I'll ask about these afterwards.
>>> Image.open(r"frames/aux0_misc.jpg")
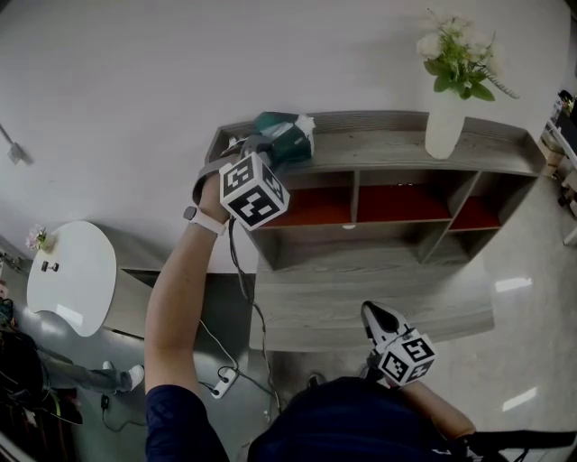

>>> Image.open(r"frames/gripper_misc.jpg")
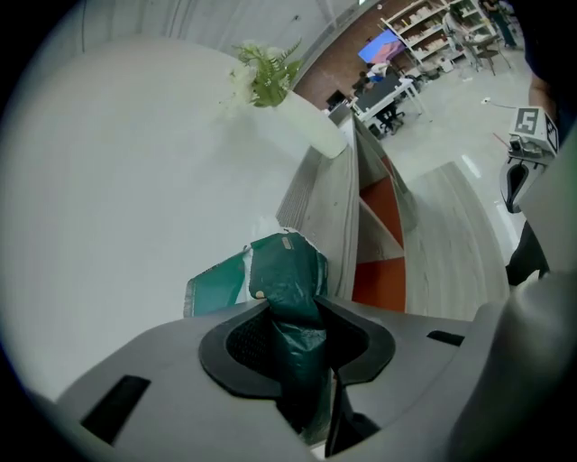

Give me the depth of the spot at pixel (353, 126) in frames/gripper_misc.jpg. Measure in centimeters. ~32.0 cm.
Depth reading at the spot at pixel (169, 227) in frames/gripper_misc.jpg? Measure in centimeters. ~15.0 cm.
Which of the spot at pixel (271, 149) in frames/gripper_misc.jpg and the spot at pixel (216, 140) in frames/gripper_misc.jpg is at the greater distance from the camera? The spot at pixel (271, 149) in frames/gripper_misc.jpg.
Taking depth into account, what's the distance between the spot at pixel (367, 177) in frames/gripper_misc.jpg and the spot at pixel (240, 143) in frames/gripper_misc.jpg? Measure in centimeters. ~43.1 cm.
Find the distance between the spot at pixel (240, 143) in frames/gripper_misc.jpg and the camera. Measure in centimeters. ~25.3 cm.
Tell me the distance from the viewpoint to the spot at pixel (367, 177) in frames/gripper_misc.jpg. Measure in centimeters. ~44.3 cm.
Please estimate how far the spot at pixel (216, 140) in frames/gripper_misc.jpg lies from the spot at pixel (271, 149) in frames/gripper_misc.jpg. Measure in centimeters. ~12.8 cm.
